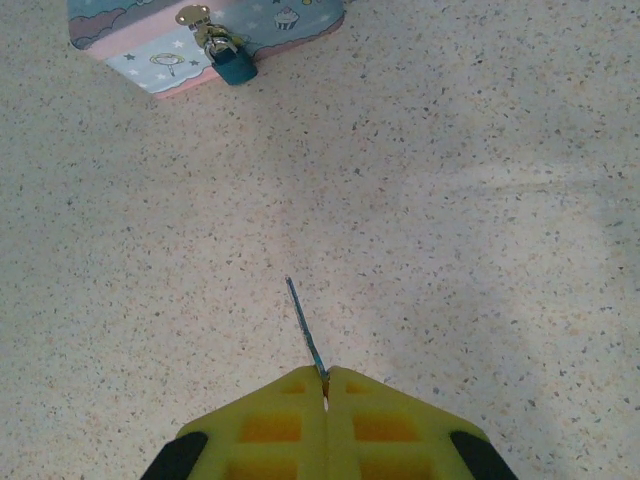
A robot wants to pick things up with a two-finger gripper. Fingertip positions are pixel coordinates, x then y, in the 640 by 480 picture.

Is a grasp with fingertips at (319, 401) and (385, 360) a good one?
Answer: No

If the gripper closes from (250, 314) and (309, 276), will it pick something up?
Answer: No

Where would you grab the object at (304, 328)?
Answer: [[281, 357], [343, 316]]

